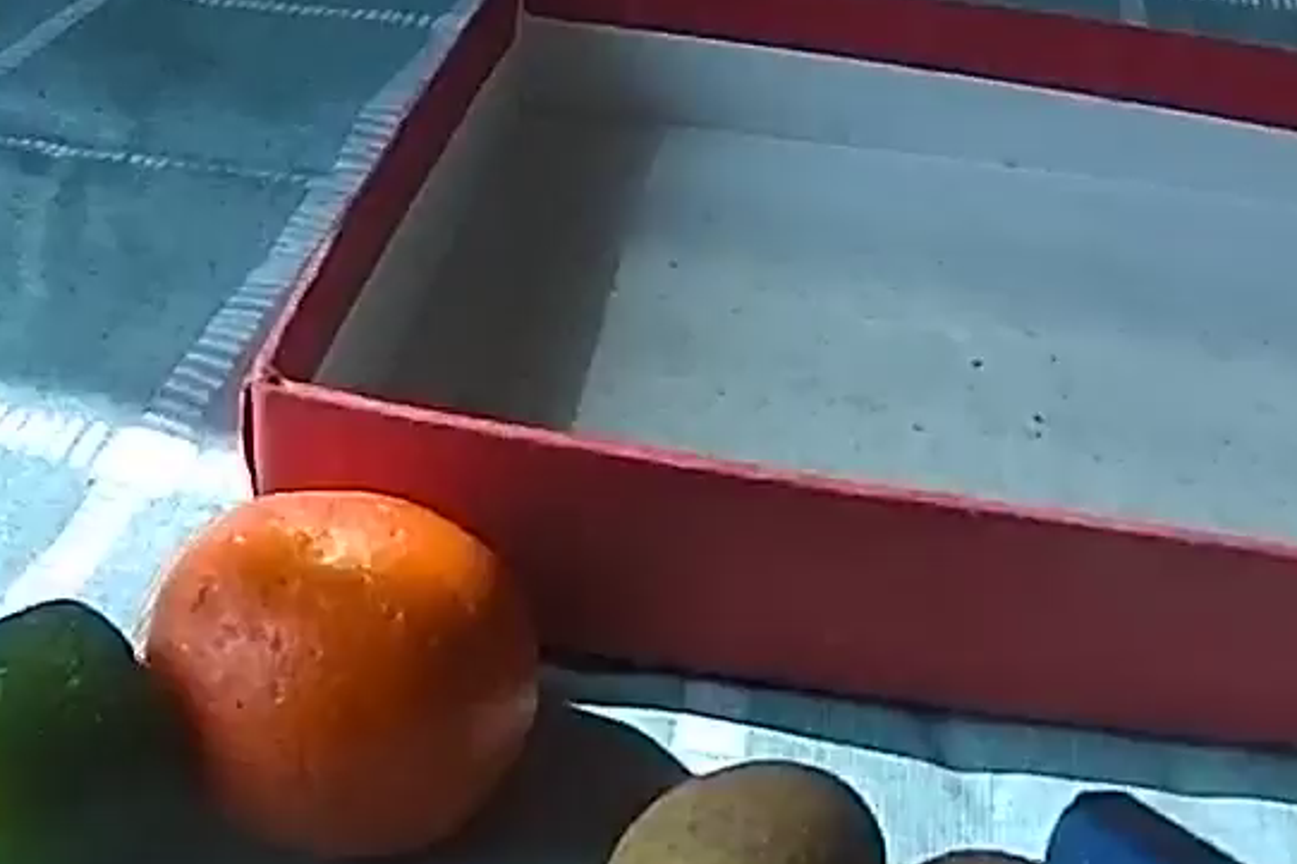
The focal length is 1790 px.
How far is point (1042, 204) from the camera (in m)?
0.348
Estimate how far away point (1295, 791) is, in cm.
20.6
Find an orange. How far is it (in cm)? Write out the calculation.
Pixel: (338, 649)
Opposite edges: (269, 495), (436, 841)
Apparent size = sqrt((436 - 269)^2 + (841 - 495)^2) = 384 px
Actual size ≈ 4.2 cm
Distance from the camera = focal length * actual size / apparent size = 1790 * 4.2 / 384 = 19.6 cm
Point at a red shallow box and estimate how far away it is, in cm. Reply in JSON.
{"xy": [831, 336], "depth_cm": 30.0}
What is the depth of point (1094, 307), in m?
0.312
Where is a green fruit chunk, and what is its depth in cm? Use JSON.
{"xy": [20, 747], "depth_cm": 17.5}
